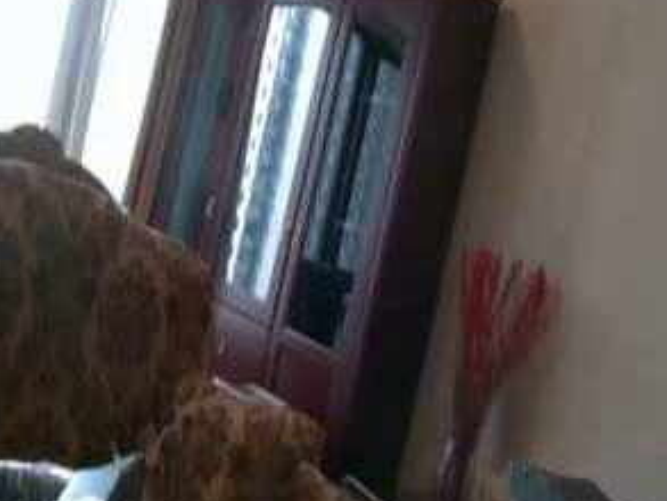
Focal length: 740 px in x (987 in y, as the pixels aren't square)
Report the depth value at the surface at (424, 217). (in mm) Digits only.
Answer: 3050
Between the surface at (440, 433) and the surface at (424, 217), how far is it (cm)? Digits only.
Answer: 67.2
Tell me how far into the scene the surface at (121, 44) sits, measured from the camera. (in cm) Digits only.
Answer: 394.8
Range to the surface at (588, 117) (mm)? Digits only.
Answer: 2906
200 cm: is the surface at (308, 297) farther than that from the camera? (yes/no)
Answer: Yes.
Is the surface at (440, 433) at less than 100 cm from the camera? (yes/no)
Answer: No.
